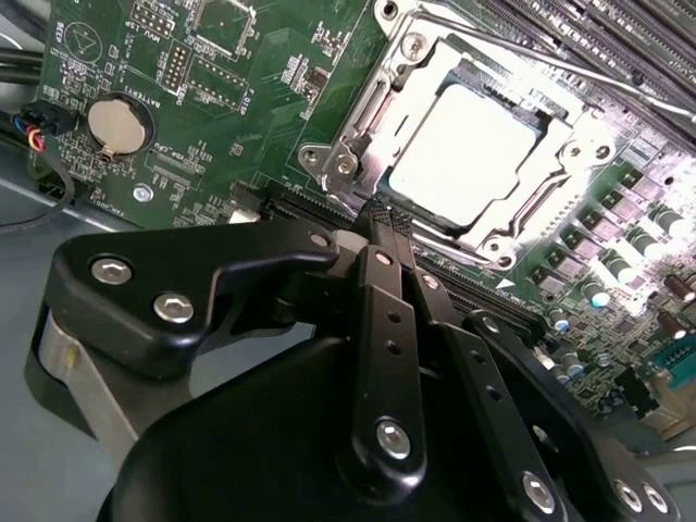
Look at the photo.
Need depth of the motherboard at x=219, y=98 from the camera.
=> 153 millimeters
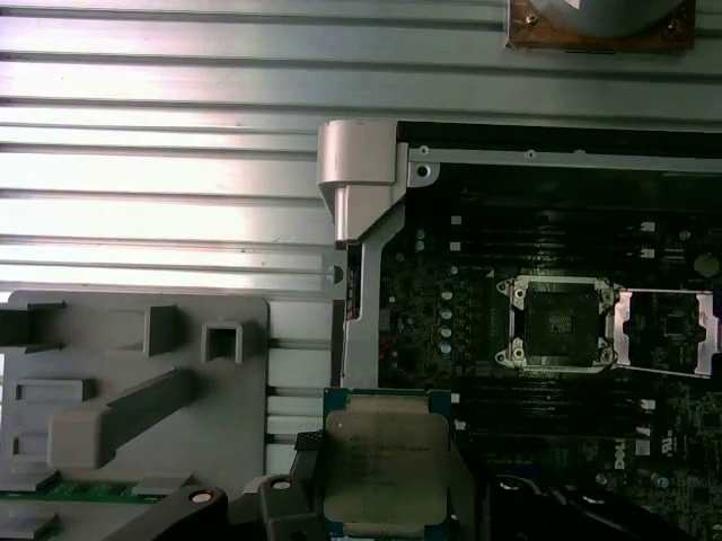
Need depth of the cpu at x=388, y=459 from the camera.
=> 152 millimeters
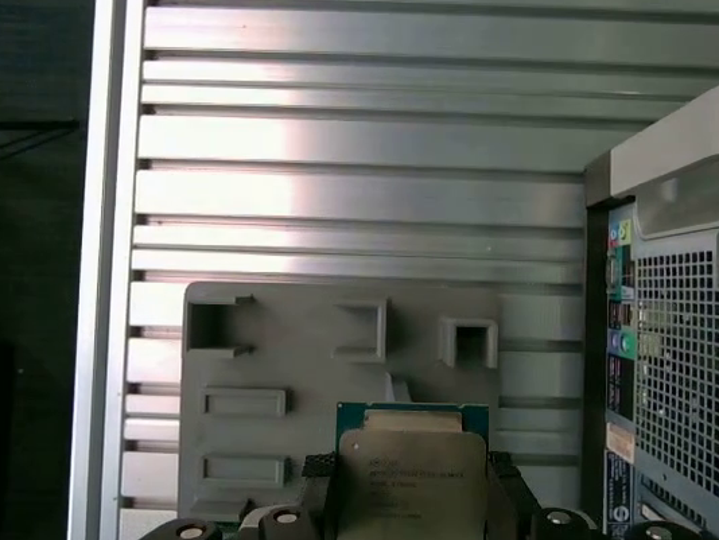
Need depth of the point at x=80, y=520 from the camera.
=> 379 millimeters
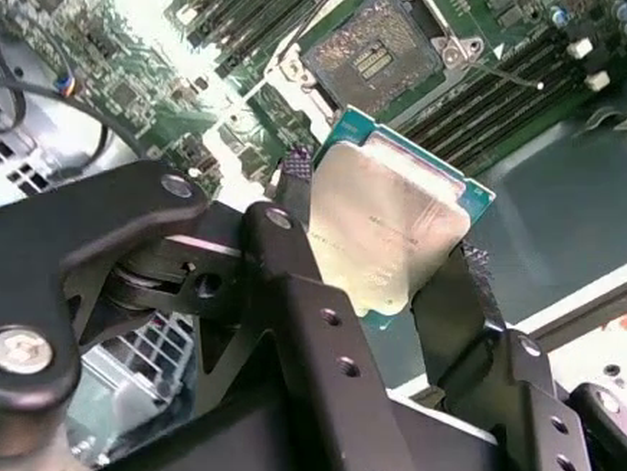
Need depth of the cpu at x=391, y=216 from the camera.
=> 144 millimeters
